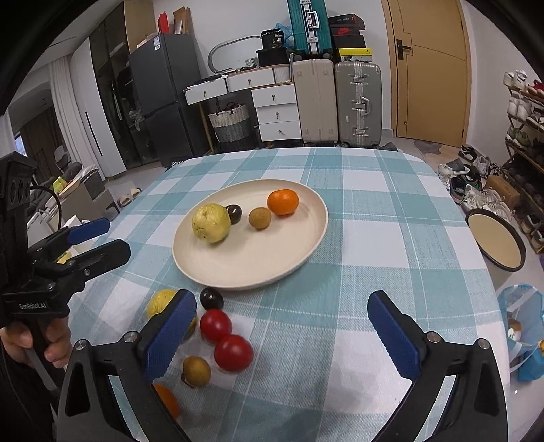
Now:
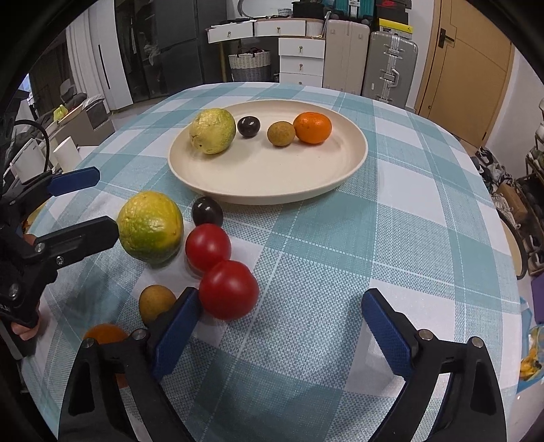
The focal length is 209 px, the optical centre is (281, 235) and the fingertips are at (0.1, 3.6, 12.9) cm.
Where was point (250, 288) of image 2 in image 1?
[248, 350]
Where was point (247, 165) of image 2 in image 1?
[237, 254]
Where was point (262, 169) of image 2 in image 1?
[249, 256]
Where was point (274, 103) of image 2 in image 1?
[250, 184]
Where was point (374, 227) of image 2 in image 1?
[339, 288]
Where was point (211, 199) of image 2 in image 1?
[213, 289]
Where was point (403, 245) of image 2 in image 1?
[365, 297]
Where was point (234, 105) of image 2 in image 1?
[217, 193]
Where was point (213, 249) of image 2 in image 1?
[219, 327]
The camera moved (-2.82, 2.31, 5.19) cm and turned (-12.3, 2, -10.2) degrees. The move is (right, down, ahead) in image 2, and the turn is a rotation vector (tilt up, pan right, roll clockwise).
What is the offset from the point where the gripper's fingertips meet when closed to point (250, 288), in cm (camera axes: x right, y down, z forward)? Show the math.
In image 1: (248, 350)
Lens distortion: too large to triangulate
Depth ≈ 10.0 cm
Right of the camera = (x - centre x) * depth / focal length = (250 - 281) * 10.0 / 209 = -1.5 cm
Down from the camera = (y - centre y) * depth / focal length = (288 - 235) * 10.0 / 209 = 2.5 cm
From the fingertips = (right, down, depth) - fingertips = (-1.5, 2.5, 10.0) - (0.1, 3.6, 12.9) = (-1.6, -1.1, -2.9) cm
Between the fingers? maybe
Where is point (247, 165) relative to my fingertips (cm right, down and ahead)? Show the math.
In image 1: (237, 254)
Lens distortion: too large to triangulate
Depth ≈ 18.8 cm
Right of the camera ≈ -3.3 cm
Down from the camera ≈ -6.6 cm
From the fingertips = (right, down, depth) - fingertips = (-3.3, -6.6, 18.8) - (0.1, 3.6, 12.9) = (-3.4, -10.2, 5.9) cm
Between the fingers? no
